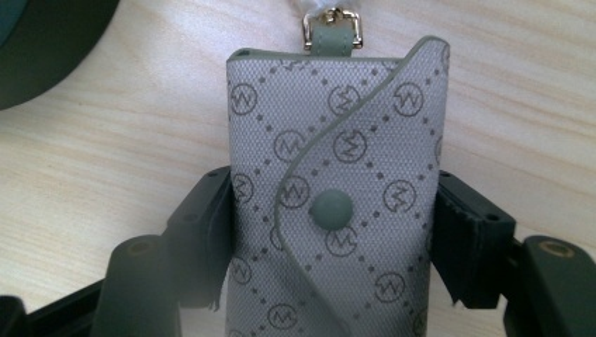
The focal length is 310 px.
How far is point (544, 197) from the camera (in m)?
0.117
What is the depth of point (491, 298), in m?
0.070
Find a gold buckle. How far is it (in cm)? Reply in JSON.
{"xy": [336, 14], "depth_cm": 8.3}
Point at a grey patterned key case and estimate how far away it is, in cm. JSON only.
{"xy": [336, 118], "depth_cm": 7.4}
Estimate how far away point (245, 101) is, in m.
0.075
